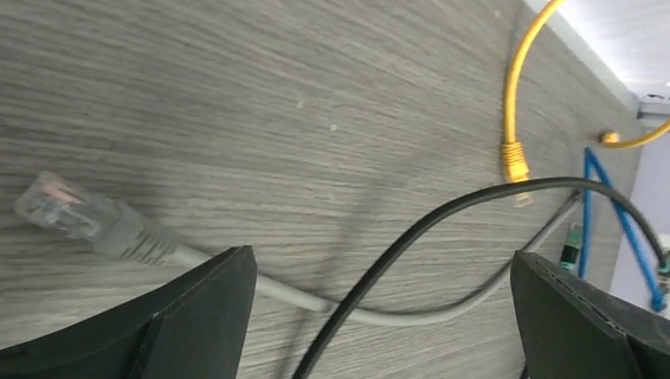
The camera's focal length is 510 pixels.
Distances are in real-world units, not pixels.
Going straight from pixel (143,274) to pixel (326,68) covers ten centimetres.
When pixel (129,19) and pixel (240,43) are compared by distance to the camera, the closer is pixel (129,19).
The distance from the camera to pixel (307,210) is twenty-one centimetres.
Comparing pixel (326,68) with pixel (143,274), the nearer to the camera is pixel (143,274).
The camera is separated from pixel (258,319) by twenty centimetres.
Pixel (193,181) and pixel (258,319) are six centimetres apart.
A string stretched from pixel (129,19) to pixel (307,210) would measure ten centimetres.
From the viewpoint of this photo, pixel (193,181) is seventeen centimetres away.
